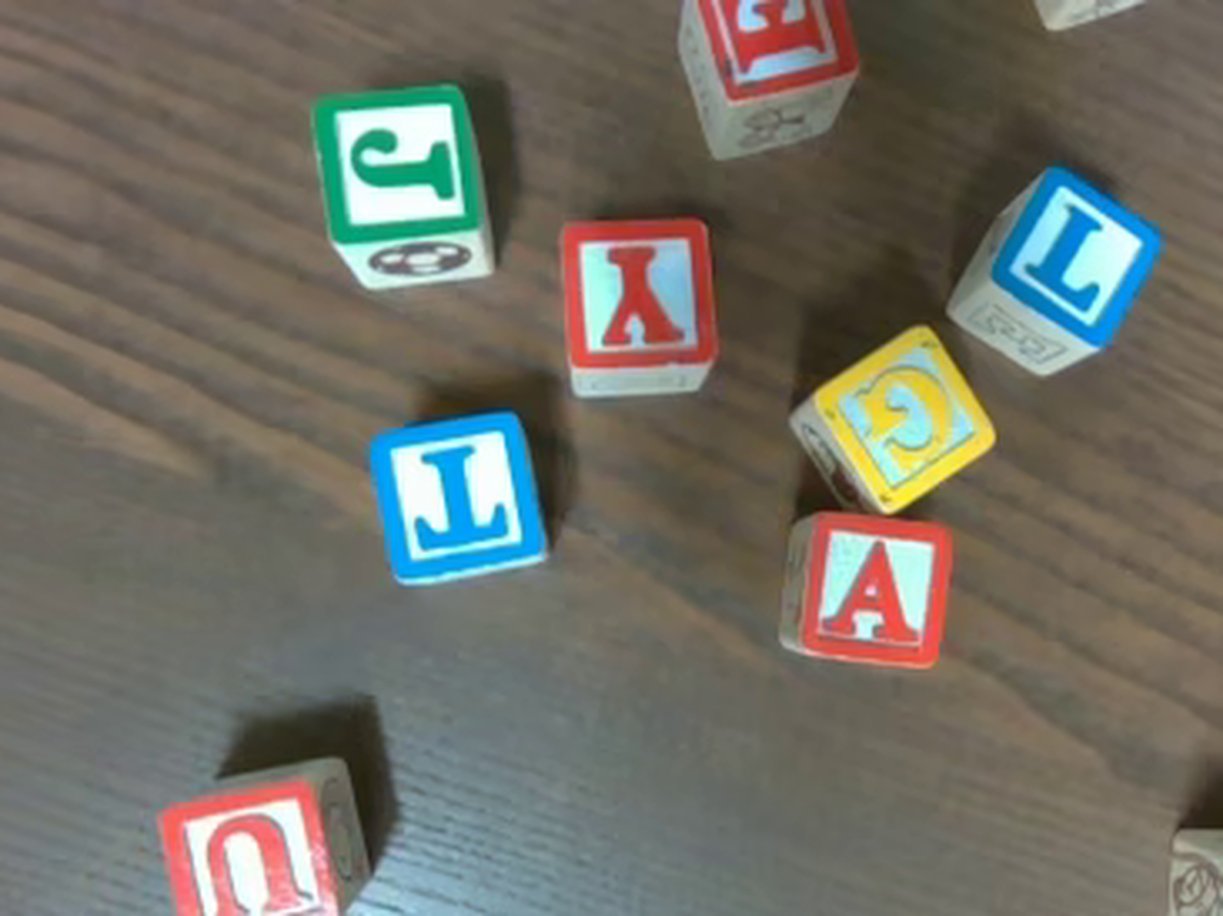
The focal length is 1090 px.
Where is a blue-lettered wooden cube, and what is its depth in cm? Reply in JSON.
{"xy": [446, 466], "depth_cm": 21.6}
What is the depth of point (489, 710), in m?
0.247
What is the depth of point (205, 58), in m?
0.239
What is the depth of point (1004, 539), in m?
0.262
